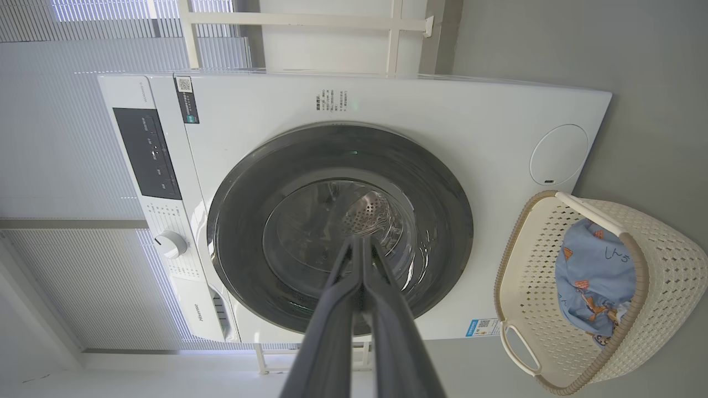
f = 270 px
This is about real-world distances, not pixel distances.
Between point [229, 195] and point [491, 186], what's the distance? 42.9 centimeters
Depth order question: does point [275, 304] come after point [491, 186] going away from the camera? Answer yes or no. yes
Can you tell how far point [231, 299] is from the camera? 56.6 centimeters
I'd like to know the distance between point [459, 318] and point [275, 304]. 41.3 centimeters
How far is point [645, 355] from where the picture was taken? 32.8 centimeters
